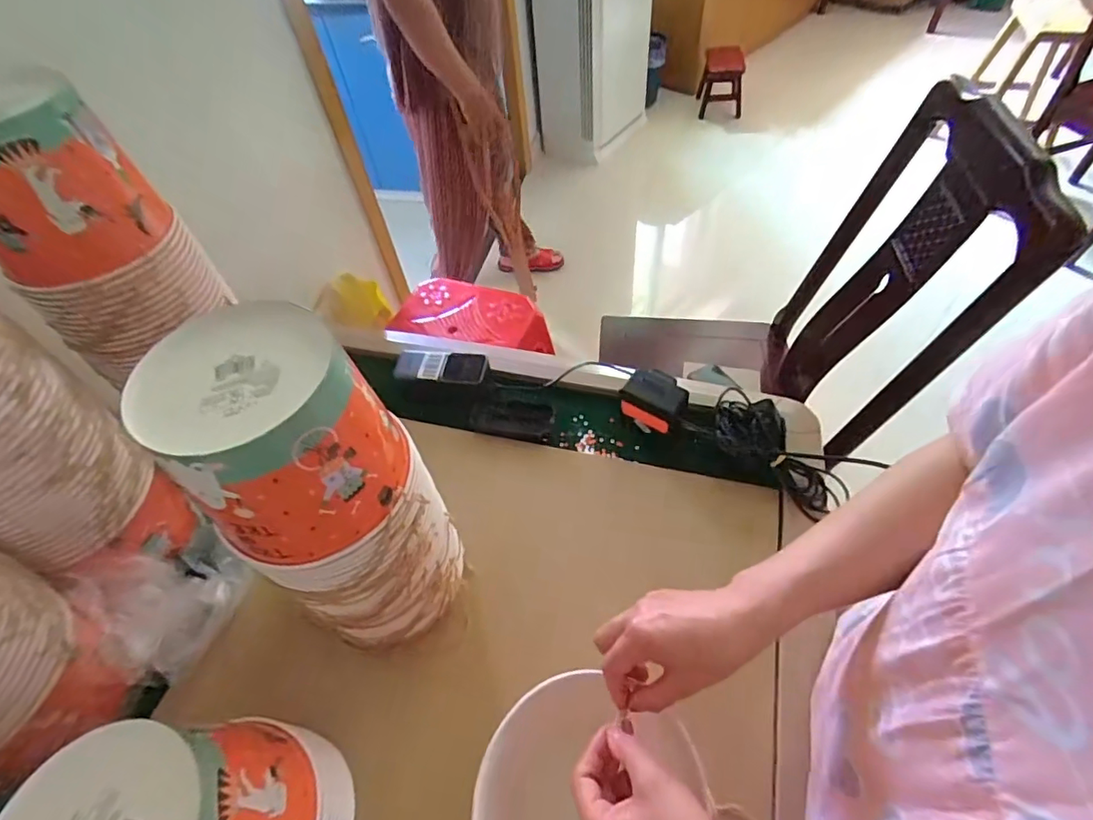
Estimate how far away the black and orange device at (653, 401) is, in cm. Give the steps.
Edge pixels: (626, 381), (679, 417)
Real size ≈ 8.2 cm
Size in pixels = √((679 - 626)² + (417 - 381)²) = 64 px
Focal length ≈ 540 px
Distance from the camera = focal length · real size / size in pixels = 540 · 8.2 / 64 = 69.2 cm
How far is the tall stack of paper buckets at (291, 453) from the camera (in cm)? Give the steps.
Edge pixels: (178, 327), (436, 620)
Real size ≈ 34.0 cm
Size in pixels = √((436 - 178)² + (620 - 327)²) = 390 px
Distance from the camera = focal length · real size / size in pixels = 540 · 34.0 / 390 = 47.1 cm
